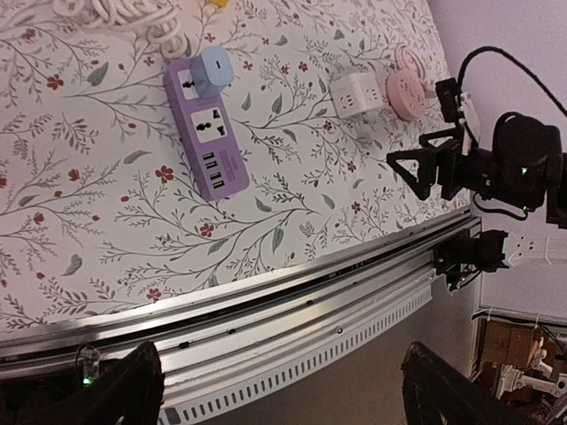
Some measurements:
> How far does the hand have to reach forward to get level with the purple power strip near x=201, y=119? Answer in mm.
Approximately 248 mm.
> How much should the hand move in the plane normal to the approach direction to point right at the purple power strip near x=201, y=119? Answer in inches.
Aligning the claw with the purple power strip near x=201, y=119 in the end effector's frame takes 3.3 in left and 1.8 in up.
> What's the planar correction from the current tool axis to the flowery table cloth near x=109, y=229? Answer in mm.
It's 175 mm left and 48 mm down in the gripper's frame.
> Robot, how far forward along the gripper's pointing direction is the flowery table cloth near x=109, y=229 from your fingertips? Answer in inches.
6.9 in.
